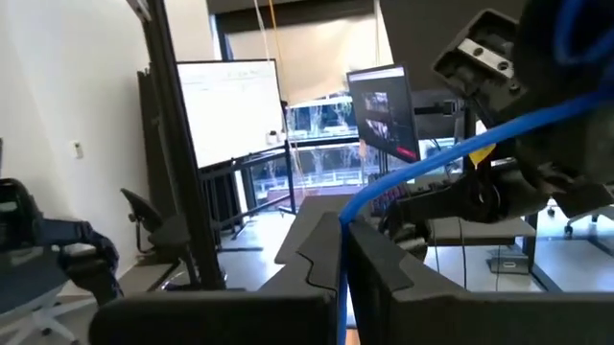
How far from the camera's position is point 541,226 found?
9.379 feet

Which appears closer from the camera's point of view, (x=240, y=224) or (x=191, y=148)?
(x=191, y=148)

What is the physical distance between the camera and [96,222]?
2.55 meters

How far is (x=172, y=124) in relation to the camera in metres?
0.57

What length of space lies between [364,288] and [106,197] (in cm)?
314.7

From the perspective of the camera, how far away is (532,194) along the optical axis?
0.29m

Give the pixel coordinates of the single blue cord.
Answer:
[344, 221]

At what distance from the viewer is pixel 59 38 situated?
233.1 cm

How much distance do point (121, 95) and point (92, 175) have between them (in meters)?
0.80

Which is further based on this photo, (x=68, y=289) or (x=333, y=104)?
(x=333, y=104)

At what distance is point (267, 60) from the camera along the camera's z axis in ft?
10.12

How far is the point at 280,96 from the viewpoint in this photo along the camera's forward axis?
3236 millimetres

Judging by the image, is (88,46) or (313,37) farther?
(313,37)

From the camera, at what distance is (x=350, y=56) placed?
3.22 meters

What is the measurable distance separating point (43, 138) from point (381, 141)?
7.931ft

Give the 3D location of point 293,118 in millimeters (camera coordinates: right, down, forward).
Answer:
(-218, -614, 3439)

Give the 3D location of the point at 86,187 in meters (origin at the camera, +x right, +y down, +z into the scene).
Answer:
(-1.830, 0.111, 2.482)

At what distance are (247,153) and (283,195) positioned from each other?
726 mm

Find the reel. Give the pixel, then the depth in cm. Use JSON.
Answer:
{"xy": [573, 30], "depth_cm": 12.2}
